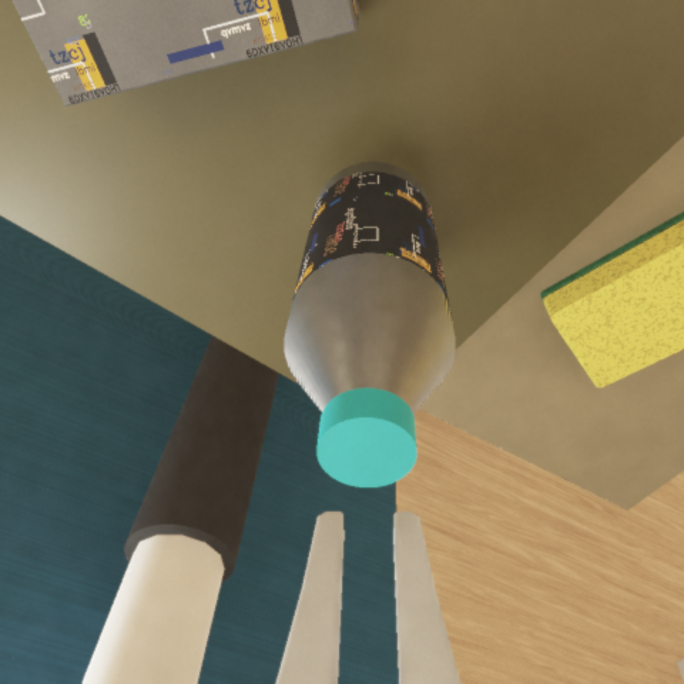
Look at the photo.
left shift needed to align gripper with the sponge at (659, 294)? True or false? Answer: false
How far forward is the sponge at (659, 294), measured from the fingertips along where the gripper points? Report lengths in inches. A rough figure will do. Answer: 7 inches
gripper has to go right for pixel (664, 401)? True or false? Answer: true
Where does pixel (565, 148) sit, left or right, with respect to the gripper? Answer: right
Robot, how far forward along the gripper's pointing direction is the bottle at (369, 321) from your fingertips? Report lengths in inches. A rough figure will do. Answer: 3 inches
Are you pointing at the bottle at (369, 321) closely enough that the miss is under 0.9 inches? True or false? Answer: true
